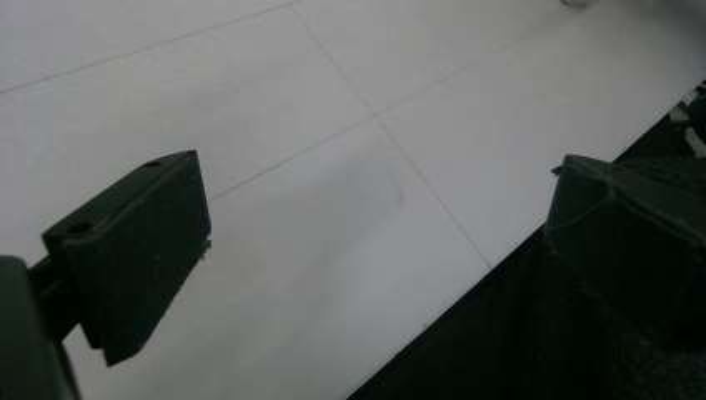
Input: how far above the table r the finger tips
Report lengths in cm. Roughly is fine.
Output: 7
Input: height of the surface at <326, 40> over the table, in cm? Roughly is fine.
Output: 0
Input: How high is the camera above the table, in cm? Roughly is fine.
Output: 17
